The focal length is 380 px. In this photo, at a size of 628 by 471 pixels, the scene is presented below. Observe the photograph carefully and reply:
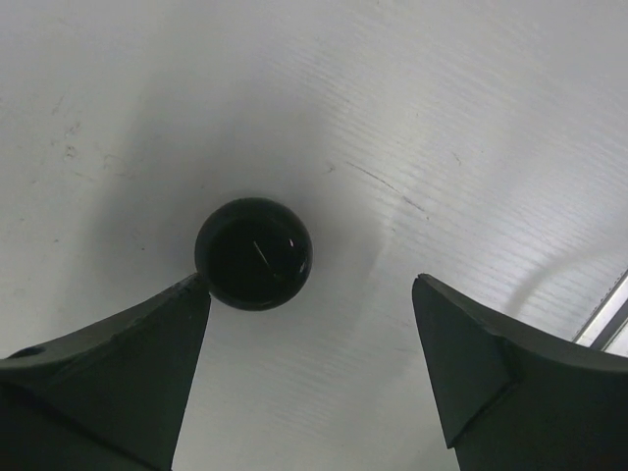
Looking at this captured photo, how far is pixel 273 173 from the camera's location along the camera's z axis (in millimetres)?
165

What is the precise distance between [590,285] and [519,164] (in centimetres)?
7.8

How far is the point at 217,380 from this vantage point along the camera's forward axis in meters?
0.19

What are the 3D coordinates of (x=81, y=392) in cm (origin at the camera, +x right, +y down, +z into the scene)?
(-4.2, 2.8, 6.9)

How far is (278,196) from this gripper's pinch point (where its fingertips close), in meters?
0.04

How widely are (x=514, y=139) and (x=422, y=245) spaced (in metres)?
0.06

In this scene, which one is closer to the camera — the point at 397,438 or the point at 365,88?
the point at 365,88

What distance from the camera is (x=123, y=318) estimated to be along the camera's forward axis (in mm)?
99

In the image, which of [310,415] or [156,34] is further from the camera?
[310,415]

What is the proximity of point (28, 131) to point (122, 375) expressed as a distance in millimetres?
124

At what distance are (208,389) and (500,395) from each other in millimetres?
152

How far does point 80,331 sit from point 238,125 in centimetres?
10.0

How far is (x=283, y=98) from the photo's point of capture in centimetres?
15.6

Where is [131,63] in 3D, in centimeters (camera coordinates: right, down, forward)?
(-7.2, -6.9, 14.8)

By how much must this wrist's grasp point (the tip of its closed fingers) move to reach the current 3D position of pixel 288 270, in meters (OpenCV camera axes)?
(-0.010, -0.004, 0.009)

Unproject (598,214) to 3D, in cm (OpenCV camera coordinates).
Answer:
(13.7, -1.2, 18.3)

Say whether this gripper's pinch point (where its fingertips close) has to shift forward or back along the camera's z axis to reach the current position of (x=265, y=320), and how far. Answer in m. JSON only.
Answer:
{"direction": "forward", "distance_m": 0.035}

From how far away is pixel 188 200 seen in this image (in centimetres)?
16.5

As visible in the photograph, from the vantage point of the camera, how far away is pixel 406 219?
0.576 feet

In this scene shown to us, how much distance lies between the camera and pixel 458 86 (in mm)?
161

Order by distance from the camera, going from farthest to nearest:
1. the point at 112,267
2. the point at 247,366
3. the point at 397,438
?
the point at 397,438, the point at 247,366, the point at 112,267

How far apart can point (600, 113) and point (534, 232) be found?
5.9 centimetres

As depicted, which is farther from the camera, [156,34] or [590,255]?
[590,255]

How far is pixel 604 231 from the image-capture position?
7.32 inches

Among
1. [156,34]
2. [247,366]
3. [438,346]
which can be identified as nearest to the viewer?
[438,346]

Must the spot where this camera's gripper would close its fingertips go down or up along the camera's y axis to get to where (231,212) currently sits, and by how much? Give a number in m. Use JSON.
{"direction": "up", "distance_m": 0.028}

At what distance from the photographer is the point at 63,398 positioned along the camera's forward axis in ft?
0.21
